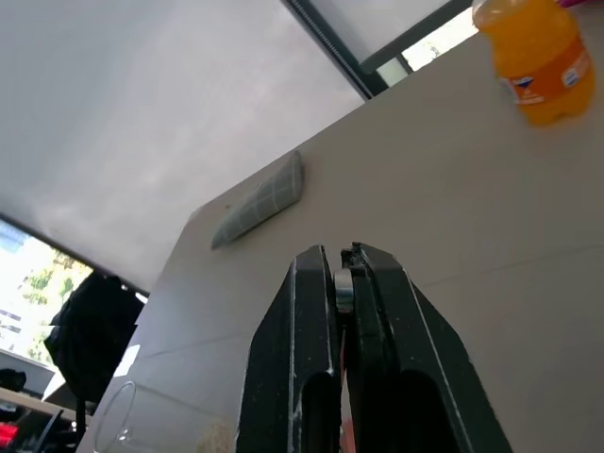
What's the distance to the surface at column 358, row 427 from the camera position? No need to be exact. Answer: 6 cm
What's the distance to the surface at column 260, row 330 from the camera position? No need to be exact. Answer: 7 cm
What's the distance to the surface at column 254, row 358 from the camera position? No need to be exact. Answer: 6 cm
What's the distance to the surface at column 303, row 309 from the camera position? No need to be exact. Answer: 7 cm
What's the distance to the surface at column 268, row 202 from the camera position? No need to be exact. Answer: 62 cm
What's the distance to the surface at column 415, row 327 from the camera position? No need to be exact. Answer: 6 cm
